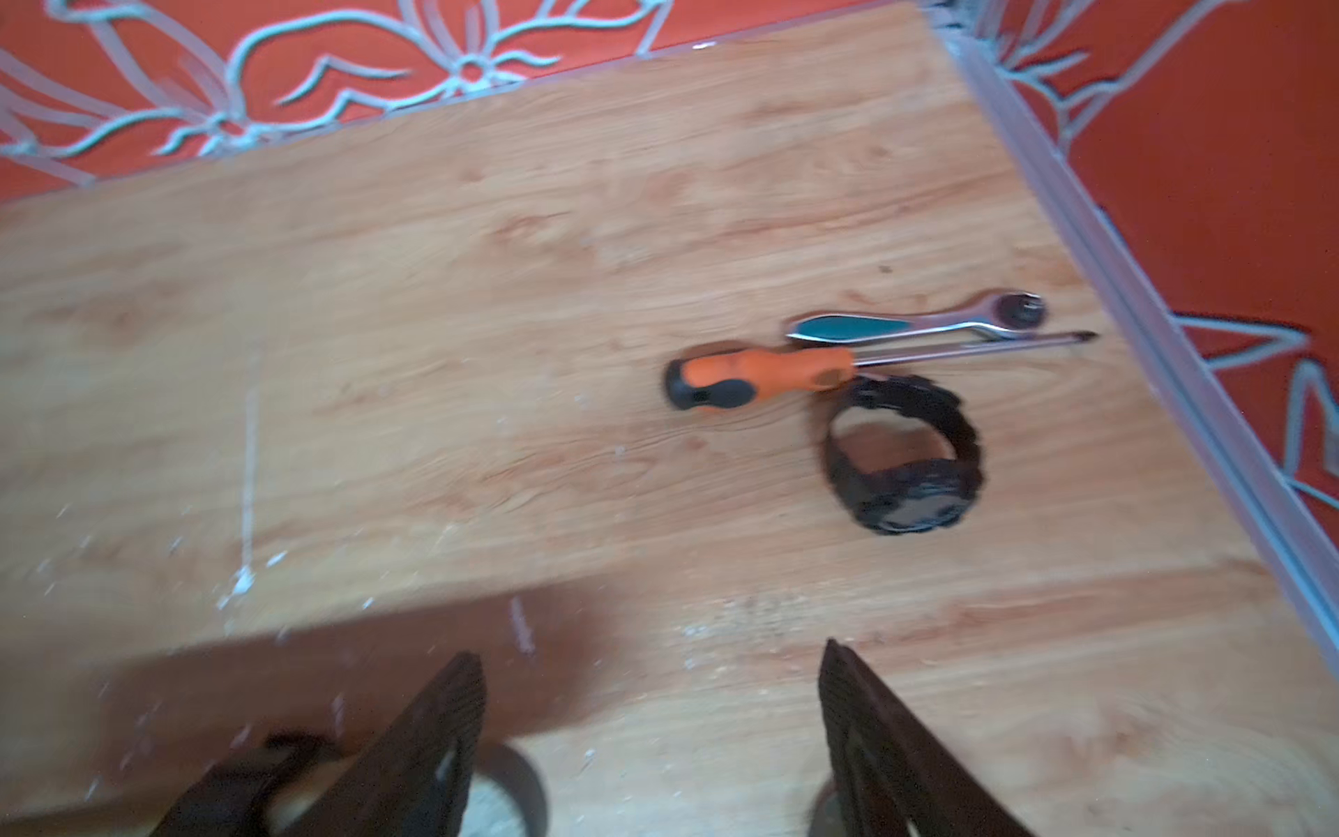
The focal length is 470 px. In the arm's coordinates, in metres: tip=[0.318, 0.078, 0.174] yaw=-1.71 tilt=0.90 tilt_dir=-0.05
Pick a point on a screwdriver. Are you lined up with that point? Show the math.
Screwdriver: at (732, 379)
Spot straight below the gripper: (691, 653)
Gap right in the image: about 0.027 m
Gap up in the image: about 0.130 m
Image right, in the arm's axes = (cos(yaw), sin(yaw)) = (cos(-1.71), sin(-1.71)) = (-0.139, -0.990)
Image up, in the arm's axes = (-sin(yaw), cos(yaw)) = (0.990, -0.139)
Move = gap right * image right + gap up * image up = 0.027 * (-0.139, -0.990) + 0.130 * (0.990, -0.139) = (0.125, -0.045) m
Target = tip + move = (0.318, 0.078) + (0.125, -0.045) = (0.443, 0.033) m
Length of the move = sqrt(0.125^2 + (-0.045)^2) = 0.133 m
Lined up (within 0.02 m)? 0.133 >= 0.02, so no
